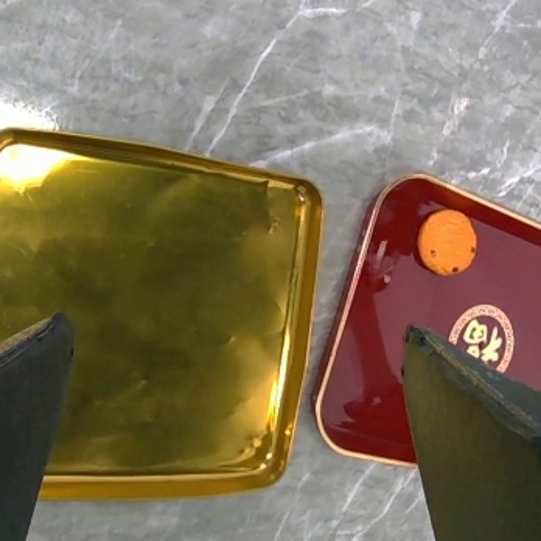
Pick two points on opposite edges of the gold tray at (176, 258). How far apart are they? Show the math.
True span ≈ 18.1 cm
Edges: (110, 496), (154, 146)
Span in the image = √((154 − 110)² + (496 − 146)²) = 353 px
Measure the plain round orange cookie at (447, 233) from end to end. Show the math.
True span ≈ 3.9 cm
Edges: (447, 210), (447, 274)
Span in the image = 274 − 210 = 64 px
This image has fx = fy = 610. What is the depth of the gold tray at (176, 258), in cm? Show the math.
Distance = focal length × true span / span in the image = 610 × 18.1 / 353 = 31.3 cm
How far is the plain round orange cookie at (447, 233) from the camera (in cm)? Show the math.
Distance = focal length × true span / span in the image = 610 × 3.9 / 64 = 37.2 cm
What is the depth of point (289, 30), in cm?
33.5
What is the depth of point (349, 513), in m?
0.376
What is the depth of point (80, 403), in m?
0.308
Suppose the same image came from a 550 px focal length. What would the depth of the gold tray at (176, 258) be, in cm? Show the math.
Distance = focal length × true span / span in the image = 550 × 18.1 / 353 = 28.2 cm
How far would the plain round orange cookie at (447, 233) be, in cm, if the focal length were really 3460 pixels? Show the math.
Distance = focal length × true span / span in the image = 3460 × 3.9 / 64 = 210.8 cm
